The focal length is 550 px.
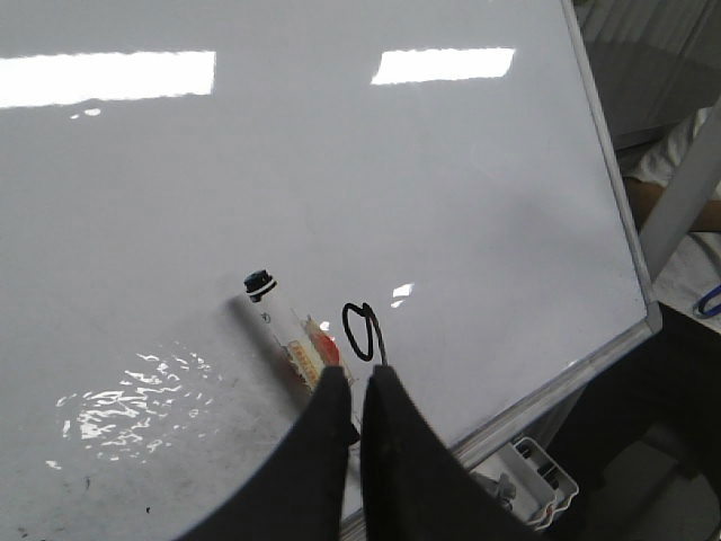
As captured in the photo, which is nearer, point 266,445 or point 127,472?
point 127,472

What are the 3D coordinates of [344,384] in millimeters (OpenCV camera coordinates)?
(-3, 25, 102)

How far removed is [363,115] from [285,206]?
9.3cm

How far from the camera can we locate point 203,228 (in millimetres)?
295

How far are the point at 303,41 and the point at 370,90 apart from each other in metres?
0.06

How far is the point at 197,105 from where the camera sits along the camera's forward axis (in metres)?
0.30

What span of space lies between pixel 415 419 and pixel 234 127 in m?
0.26

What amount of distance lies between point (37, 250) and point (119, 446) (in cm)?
9.5

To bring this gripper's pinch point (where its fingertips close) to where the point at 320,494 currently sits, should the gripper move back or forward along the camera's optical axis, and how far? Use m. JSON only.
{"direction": "back", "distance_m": 0.046}

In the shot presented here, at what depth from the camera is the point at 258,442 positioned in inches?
11.63

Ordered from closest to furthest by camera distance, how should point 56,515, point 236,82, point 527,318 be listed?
point 56,515
point 236,82
point 527,318

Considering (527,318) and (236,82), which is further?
(527,318)

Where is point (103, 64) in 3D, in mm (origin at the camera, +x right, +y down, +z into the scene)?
(-127, -90, 276)

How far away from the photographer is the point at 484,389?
0.42 metres

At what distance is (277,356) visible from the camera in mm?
310

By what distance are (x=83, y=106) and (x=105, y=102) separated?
1.0 centimetres

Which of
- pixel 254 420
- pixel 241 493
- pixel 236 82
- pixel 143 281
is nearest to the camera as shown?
pixel 241 493

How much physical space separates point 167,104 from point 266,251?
0.308 ft

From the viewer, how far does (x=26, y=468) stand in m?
0.23

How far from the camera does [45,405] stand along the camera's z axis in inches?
9.44

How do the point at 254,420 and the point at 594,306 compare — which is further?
the point at 594,306

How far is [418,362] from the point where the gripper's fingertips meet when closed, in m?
0.27

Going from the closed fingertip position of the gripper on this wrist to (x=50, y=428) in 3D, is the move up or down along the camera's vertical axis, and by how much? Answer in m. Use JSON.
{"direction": "down", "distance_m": 0.044}

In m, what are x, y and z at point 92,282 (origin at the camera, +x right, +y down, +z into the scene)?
(-0.124, 0.016, 0.258)

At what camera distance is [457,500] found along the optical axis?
0.07 meters

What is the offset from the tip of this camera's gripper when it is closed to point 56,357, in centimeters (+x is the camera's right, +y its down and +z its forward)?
(-13.3, 1.5, 12.9)

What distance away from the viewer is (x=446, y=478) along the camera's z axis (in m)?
0.07
